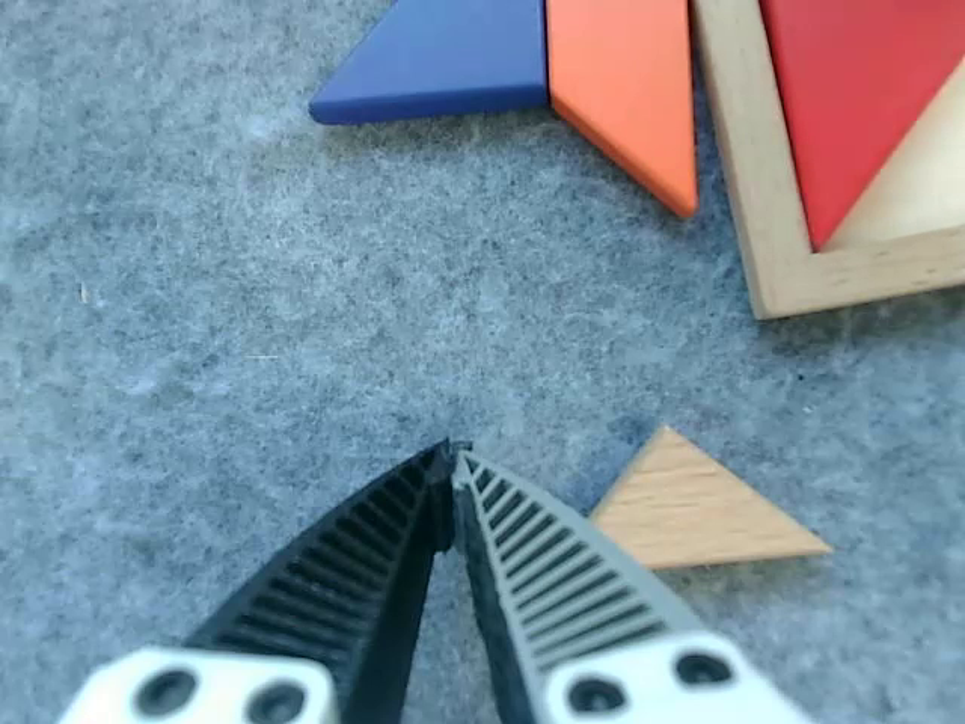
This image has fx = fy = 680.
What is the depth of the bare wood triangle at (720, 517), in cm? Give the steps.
Actual span ~ 1.7 cm
Endpoints: (685, 566), (745, 485)
Span in pixels = sqrt((745 - 685)**2 + (566 - 485)**2) = 101 px
Distance = focal length * actual span / span in pixels = 680 * 1.7 / 101 = 11.4 cm
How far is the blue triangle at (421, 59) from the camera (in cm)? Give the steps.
Actual span ~ 3.8 cm
Endpoints: (341, 64), (545, 53)
Span in pixels = sqrt((545 - 341)**2 + (64 - 53)**2) = 204 px
Distance = focal length * actual span / span in pixels = 680 * 3.8 / 204 = 12.7 cm
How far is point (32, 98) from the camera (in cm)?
14.4
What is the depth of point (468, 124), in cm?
13.1
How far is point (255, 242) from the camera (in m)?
0.136
